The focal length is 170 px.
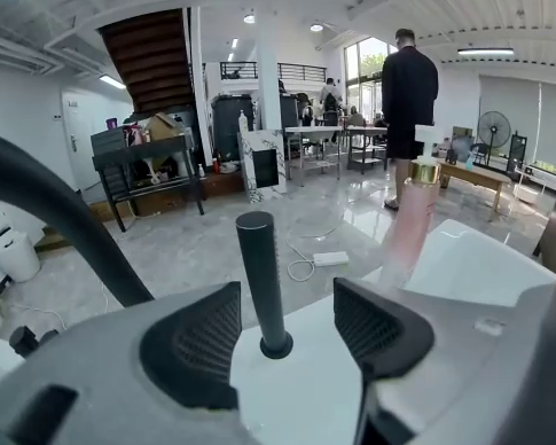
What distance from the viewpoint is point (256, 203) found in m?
1.982

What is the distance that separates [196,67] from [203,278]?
241.3cm

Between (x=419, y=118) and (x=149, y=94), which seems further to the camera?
(x=149, y=94)

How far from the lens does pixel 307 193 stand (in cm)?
215.1

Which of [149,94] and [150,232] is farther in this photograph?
[149,94]

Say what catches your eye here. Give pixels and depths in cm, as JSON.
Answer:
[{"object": "person", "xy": [410, 93], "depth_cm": 93.2}]

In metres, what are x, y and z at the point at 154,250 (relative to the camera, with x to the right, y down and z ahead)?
(-1.046, 0.262, 1.307)

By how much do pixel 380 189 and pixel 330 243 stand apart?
1375mm

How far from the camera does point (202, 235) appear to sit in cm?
147.9

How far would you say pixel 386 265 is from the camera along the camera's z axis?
0.252 meters

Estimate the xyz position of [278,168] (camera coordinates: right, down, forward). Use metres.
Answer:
(-0.001, -0.617, 1.894)

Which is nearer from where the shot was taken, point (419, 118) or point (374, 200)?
point (419, 118)

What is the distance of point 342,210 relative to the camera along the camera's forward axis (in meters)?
1.699

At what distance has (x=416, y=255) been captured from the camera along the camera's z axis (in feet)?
0.732

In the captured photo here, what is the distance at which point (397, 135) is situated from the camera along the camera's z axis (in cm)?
119.8

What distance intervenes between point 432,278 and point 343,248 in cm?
95.4

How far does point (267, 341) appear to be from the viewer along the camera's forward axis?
192 mm

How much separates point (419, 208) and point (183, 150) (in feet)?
5.877
